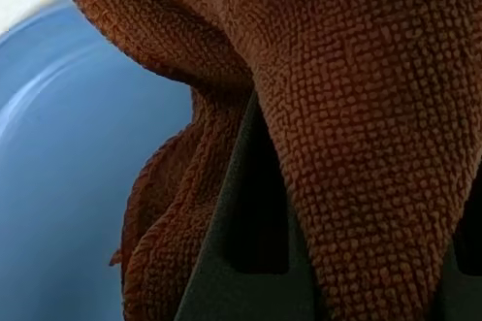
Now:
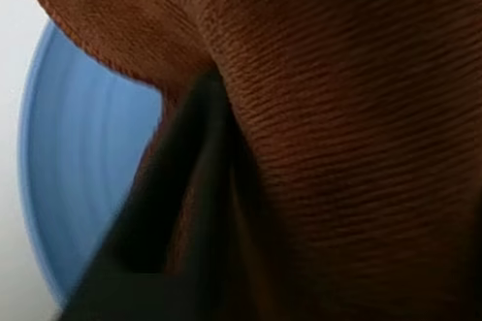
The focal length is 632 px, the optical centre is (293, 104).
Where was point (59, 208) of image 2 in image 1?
out of view
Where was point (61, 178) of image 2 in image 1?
out of view
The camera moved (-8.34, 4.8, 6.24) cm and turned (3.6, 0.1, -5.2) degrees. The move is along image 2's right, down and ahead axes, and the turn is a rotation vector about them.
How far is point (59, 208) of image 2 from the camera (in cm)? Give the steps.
In image 1: out of view, so can't triangulate
Depth ≈ 21.8 cm
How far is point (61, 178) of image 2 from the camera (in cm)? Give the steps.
In image 1: out of view, so can't triangulate
Depth ≈ 22.1 cm
